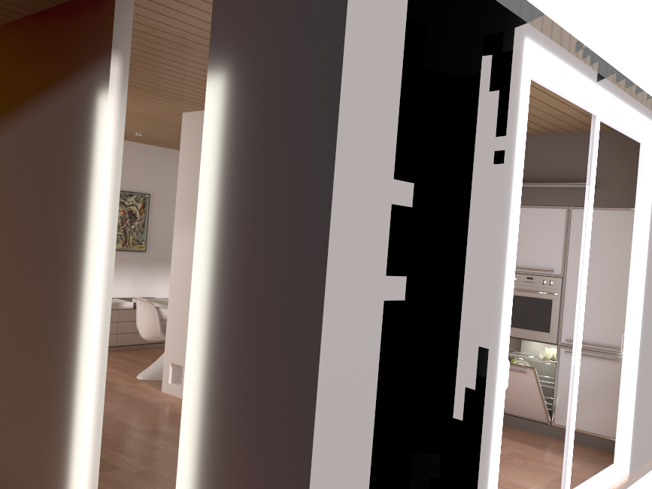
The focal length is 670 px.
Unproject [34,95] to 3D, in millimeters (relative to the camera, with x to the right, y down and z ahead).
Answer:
(-1588, -812, 3606)

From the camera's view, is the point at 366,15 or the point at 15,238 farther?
the point at 15,238

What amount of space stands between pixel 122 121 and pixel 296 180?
1290mm

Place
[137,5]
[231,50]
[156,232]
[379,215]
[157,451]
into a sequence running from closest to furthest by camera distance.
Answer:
[379,215] → [231,50] → [137,5] → [157,451] → [156,232]

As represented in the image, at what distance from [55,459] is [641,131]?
4.36m

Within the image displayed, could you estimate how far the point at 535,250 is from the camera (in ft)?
20.1

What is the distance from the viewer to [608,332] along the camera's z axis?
18.6 ft

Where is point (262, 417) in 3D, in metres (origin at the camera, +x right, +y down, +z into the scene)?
(-0.23, 0.62, 2.37)

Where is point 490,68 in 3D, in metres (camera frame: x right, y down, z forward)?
(0.73, -0.78, 2.98)

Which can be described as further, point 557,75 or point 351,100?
point 557,75

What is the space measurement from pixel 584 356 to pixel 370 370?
12.9ft

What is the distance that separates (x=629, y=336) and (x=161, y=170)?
6.48m

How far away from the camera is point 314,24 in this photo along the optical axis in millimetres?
2294

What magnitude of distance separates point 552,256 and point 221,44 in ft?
14.0

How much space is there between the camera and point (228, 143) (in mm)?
2555

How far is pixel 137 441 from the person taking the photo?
16.0ft

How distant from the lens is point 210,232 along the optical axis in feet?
8.53

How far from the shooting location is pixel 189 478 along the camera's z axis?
2.61 metres

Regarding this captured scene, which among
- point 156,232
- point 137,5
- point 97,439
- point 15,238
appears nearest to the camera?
point 97,439

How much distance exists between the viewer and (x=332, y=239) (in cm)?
222

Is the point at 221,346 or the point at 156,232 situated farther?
the point at 156,232

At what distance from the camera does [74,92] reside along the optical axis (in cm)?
333

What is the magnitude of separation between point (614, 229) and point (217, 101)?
13.8 ft
